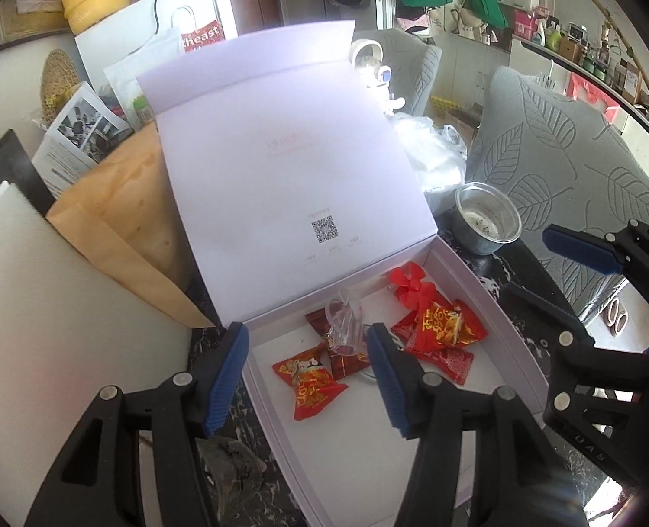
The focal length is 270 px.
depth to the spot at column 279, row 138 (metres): 0.22
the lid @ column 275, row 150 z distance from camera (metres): 0.22
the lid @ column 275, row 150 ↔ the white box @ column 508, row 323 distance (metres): 0.26
